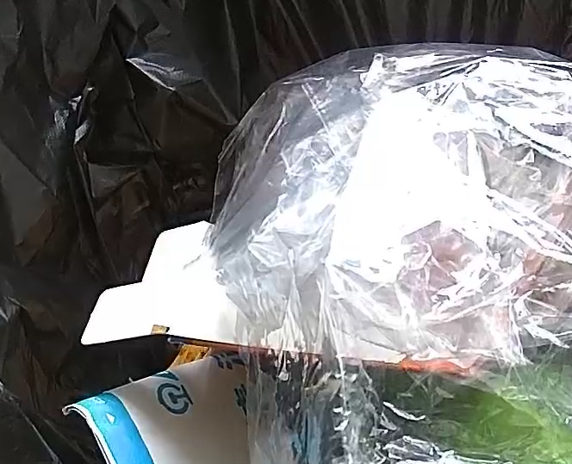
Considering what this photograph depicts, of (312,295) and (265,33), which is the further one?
(265,33)

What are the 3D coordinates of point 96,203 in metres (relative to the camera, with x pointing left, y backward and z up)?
(0.077, -0.260, 0.013)

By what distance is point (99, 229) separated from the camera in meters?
0.261

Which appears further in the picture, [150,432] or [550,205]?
[150,432]

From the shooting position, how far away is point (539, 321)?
11.0 cm

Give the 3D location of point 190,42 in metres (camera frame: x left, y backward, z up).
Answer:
(0.036, -0.253, 0.077)

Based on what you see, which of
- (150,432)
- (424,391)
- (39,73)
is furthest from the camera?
(39,73)

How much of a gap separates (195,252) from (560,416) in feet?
0.375

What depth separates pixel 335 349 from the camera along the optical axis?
0.112 meters

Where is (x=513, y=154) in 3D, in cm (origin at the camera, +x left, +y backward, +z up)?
(-4.6, -12.3, 1.6)

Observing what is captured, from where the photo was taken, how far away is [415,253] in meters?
0.115

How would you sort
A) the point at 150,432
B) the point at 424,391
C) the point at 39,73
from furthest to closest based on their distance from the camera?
the point at 39,73 → the point at 150,432 → the point at 424,391

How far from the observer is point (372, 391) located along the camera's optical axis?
10.9 centimetres

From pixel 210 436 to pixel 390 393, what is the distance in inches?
4.08

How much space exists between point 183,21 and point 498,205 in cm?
17.3

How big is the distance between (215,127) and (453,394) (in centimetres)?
18.3

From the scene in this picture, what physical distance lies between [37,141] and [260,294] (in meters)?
0.136

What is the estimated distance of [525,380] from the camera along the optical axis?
0.359ft

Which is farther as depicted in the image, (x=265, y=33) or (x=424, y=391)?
(x=265, y=33)

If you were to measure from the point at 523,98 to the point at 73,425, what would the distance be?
0.145 metres

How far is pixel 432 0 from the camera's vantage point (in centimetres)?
24.7

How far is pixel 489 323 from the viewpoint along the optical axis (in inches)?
4.34

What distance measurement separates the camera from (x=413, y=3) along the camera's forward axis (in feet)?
0.824
